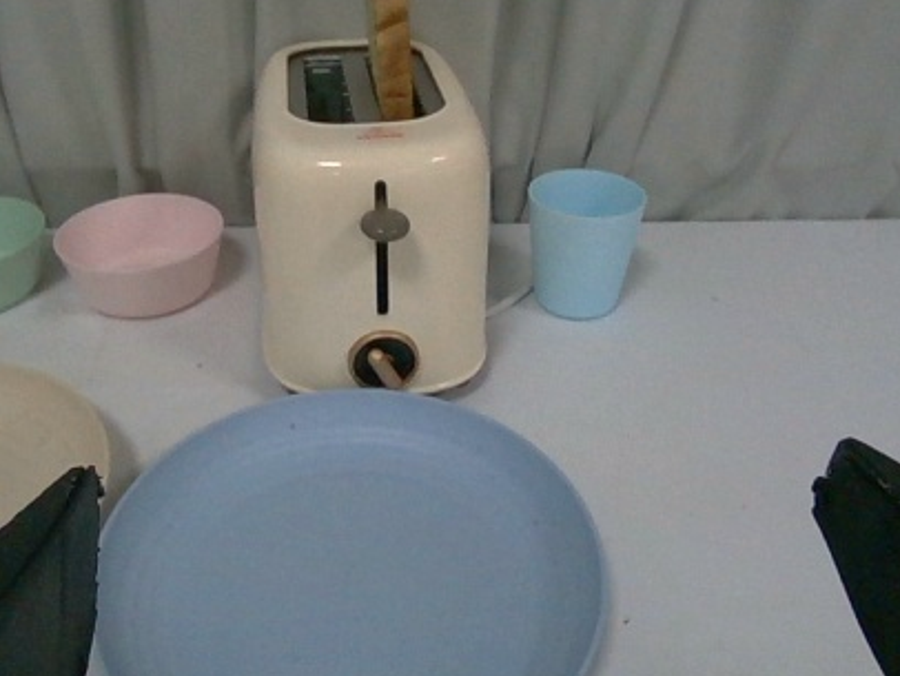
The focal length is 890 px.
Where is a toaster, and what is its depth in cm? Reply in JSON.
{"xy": [369, 202], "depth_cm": 44.9}
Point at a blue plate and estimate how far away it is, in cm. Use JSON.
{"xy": [349, 601], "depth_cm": 39.7}
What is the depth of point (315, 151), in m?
0.451
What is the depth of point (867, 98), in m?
0.657
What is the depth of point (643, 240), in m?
0.701
